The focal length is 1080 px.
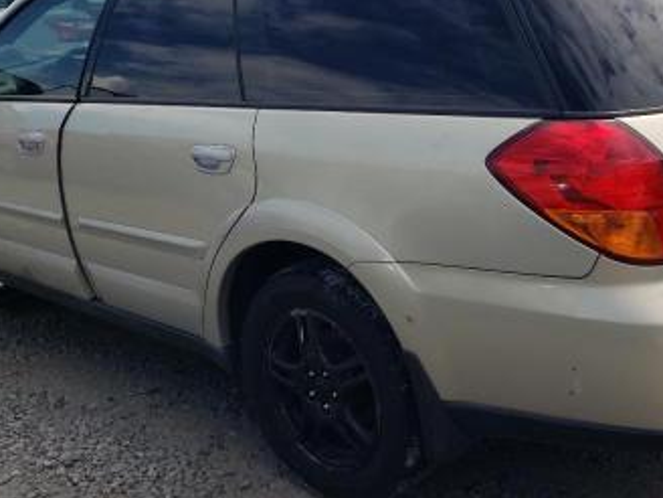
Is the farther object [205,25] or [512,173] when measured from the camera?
[205,25]

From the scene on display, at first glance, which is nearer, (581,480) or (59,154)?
(581,480)

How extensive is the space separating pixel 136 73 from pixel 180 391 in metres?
1.27

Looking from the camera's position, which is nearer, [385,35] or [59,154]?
[385,35]

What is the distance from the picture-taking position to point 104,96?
3783 mm

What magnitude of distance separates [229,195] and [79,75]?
1006 mm

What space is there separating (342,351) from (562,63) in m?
1.04

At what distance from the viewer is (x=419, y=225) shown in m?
2.74

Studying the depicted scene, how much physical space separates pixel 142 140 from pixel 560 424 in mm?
1667

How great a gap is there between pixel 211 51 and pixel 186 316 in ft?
2.85

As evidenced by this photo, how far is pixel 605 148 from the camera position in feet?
8.17

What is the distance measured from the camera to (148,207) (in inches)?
141

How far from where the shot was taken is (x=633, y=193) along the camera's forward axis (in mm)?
2466

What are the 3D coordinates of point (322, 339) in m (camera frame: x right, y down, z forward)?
(-0.02, 0.26, 3.13)

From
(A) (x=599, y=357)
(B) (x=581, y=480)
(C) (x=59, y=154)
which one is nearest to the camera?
(A) (x=599, y=357)

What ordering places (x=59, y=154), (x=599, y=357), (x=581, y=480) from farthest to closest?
(x=59, y=154) → (x=581, y=480) → (x=599, y=357)

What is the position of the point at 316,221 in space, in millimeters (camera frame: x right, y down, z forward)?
(-41, -75, 2965)

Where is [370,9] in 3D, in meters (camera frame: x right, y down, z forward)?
(0.11, -0.68, 3.01)

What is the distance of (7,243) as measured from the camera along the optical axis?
4.43m

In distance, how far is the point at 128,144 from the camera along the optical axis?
3.60 meters

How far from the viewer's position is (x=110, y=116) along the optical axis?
3714 millimetres

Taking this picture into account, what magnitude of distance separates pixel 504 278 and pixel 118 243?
1.63m

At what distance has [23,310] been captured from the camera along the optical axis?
208 inches
